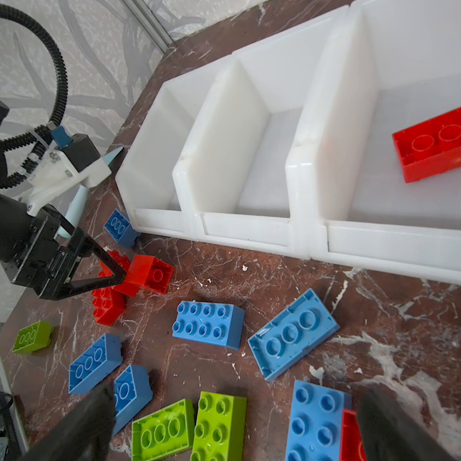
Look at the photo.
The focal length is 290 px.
**Along whichever side is longest, how long is the blue brick at pixel (303,325), in centimetres? Number only.**
6.4

**For my lab report, what is the width of the blue brick at pixel (303,325), in centimetres? Number only.**
3.5

**Is the lime green brick at pixel (162,432) nearer to the camera than the blue brick at pixel (303,325), or the other way round?**
blue brick

**Could you estimate how far the blue lego at pixel (97,362) is from the camera, in centimetres? Number only.**
30.8

